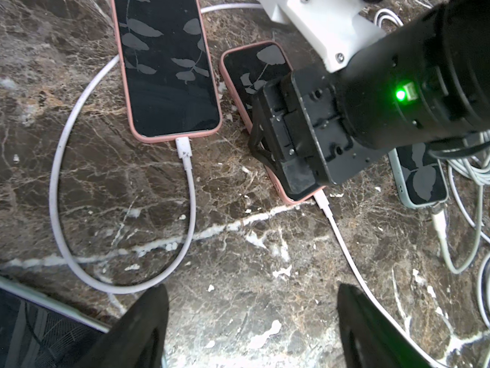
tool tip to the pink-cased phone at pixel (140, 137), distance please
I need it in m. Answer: 0.142 m
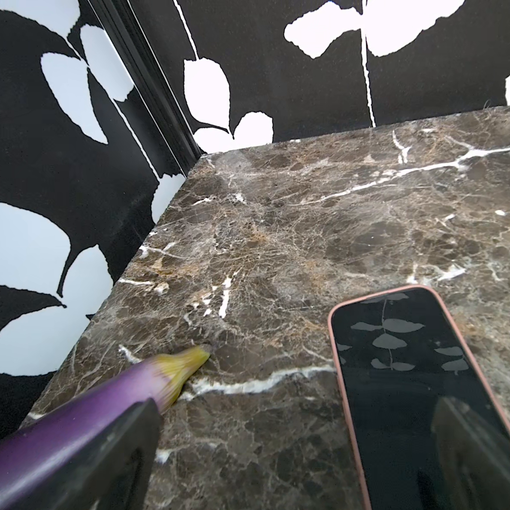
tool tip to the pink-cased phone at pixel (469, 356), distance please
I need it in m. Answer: 0.121 m
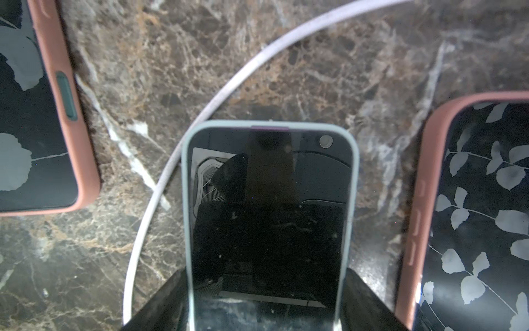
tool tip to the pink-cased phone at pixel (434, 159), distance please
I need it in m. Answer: 0.091 m
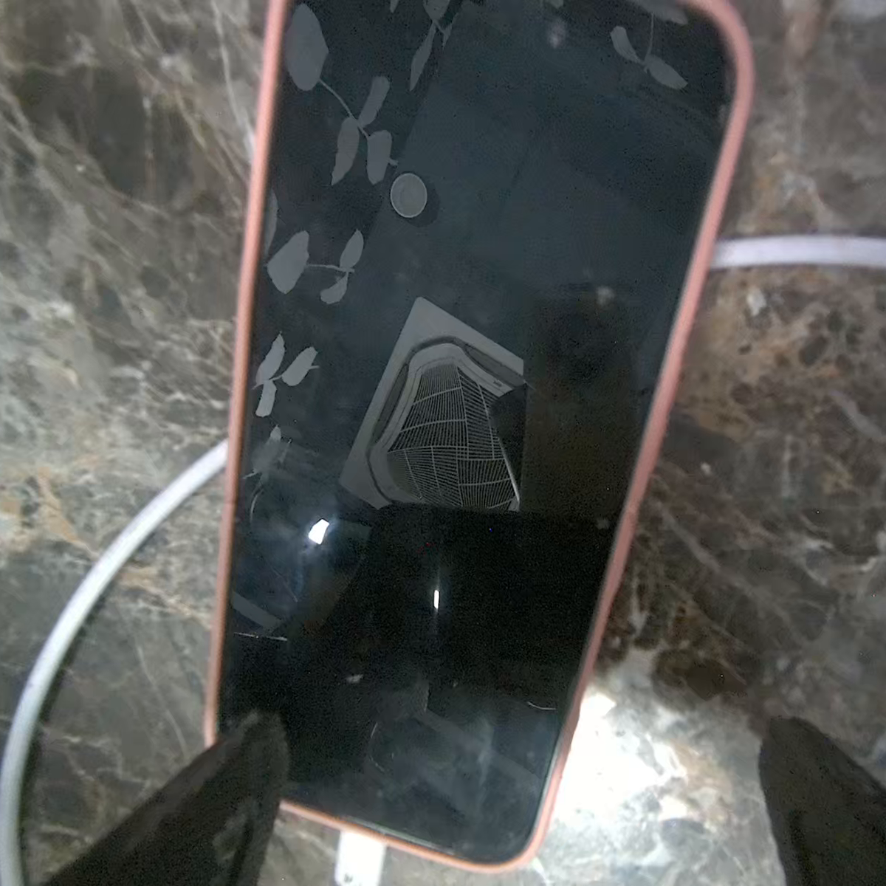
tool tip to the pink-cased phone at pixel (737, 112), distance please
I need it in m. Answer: 0.110 m
